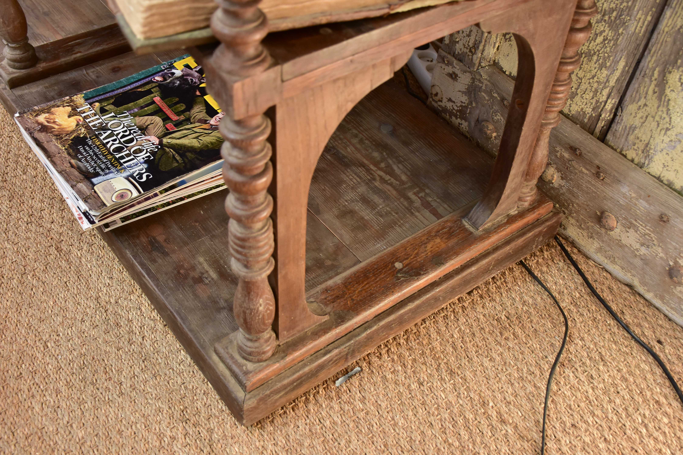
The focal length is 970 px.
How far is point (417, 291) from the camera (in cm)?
103.3
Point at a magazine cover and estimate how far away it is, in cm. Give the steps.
Position in the image: (130, 141)
Opposite edges: (43, 164), (222, 117)
Size in the image = sqrt((222 - 43)^2 + (164 - 117)^2) = 185 px
Actual size ≈ 20.7 cm
Depth = focal length * actual size / size in the image = 970 * 20.7 / 185 = 108.5 cm
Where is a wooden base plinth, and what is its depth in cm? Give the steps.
Position in the image: (381, 286)
Opposite edges: (231, 370), (542, 196)
Size in the image = sqrt((542 - 231)^2 + (370 - 196)^2) = 356 px
Actual size ≈ 37.3 cm
Depth = focal length * actual size / size in the image = 970 * 37.3 / 356 = 101.6 cm
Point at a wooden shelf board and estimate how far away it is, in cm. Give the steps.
Position in the image: (345, 241)
Opposite edges: (167, 322), (488, 169)
Size in the image = sqrt((488 - 167)^2 + (322 - 169)^2) = 356 px
Actual size ≈ 38.8 cm
Depth = focal length * actual size / size in the image = 970 * 38.8 / 356 = 105.7 cm
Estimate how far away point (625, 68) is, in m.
1.03
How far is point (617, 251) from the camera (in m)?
1.12
